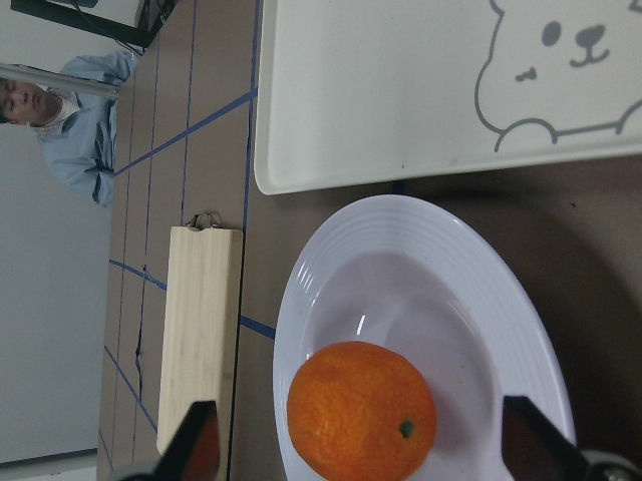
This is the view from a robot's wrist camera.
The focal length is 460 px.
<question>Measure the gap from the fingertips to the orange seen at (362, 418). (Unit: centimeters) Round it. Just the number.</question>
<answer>5</answer>
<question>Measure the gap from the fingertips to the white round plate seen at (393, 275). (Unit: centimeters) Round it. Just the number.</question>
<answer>11</answer>
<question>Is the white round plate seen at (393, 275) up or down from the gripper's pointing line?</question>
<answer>up</answer>
